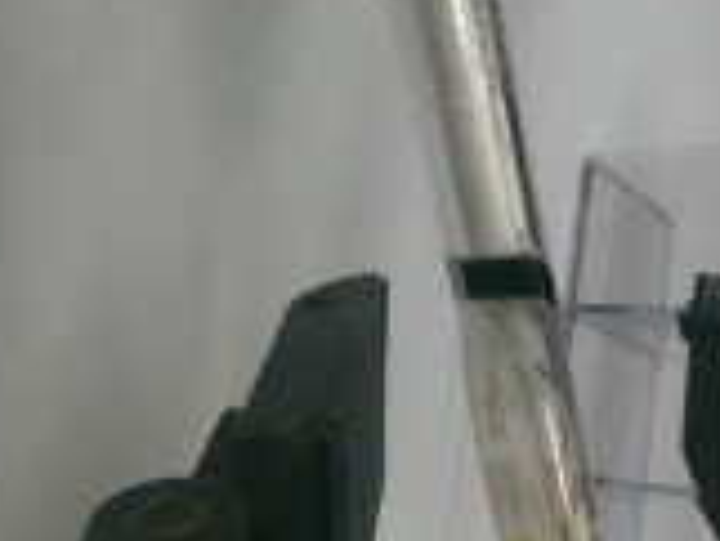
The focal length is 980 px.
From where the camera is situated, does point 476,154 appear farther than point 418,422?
No

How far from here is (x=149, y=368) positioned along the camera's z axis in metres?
0.15

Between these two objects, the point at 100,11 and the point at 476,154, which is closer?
the point at 476,154

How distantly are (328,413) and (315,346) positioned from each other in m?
0.01

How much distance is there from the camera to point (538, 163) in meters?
0.23

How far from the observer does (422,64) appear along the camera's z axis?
0.10m

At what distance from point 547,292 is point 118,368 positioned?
7.1 cm

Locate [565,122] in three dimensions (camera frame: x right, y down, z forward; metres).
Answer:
(0.052, -0.037, 0.242)

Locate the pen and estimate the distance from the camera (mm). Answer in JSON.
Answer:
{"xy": [525, 453], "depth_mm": 104}

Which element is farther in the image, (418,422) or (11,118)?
(418,422)

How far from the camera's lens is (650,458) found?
0.22m

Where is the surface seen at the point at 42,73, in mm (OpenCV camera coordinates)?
(-42, -26, 136)

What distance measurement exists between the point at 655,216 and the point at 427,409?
0.261 feet

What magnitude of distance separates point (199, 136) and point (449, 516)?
0.10 m

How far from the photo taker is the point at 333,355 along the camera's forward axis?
81 millimetres

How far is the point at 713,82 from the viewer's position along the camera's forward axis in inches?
12.47

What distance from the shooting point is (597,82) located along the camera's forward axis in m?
0.26

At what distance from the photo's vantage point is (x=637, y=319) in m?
0.23
